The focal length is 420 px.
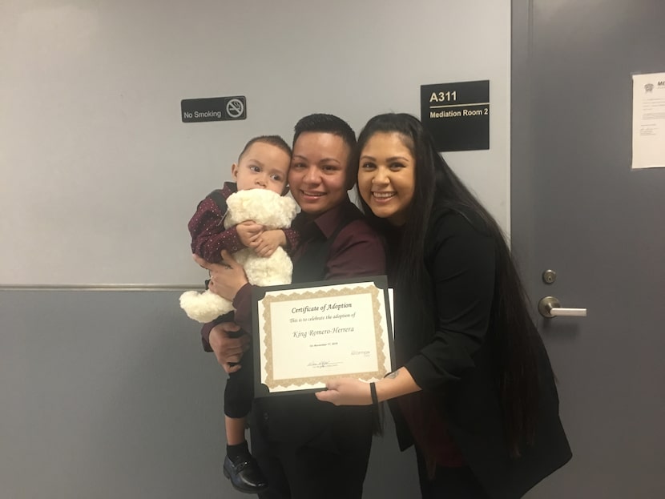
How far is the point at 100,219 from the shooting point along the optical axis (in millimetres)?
1560

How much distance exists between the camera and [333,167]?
3.43 ft

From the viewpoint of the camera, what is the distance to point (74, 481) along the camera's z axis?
65.7 inches

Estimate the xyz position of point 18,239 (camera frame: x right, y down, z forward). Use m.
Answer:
(-1.19, -0.04, 1.62)

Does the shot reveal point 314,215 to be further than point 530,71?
No

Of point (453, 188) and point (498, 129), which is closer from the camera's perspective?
point (453, 188)

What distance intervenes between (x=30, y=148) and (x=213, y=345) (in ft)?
3.70

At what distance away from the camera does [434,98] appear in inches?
52.0

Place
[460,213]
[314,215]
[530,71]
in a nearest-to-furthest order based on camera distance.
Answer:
[460,213]
[314,215]
[530,71]

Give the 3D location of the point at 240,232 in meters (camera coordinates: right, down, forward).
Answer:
(-0.22, -0.04, 1.01)

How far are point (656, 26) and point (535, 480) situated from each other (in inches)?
52.8

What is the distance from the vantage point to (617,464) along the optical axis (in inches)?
55.6

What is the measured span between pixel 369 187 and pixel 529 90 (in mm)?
701

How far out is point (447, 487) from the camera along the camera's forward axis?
42.3 inches

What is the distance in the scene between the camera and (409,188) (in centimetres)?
97

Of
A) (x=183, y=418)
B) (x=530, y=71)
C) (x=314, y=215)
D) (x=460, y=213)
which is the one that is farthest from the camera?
(x=183, y=418)

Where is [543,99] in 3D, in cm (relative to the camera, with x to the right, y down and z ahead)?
(66, -47, 132)

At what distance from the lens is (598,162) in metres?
1.33

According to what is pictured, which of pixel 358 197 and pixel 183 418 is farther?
pixel 183 418

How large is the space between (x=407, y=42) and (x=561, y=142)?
58 cm

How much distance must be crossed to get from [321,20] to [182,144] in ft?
2.06

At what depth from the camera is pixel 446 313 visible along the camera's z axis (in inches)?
35.8

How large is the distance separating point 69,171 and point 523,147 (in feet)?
5.19
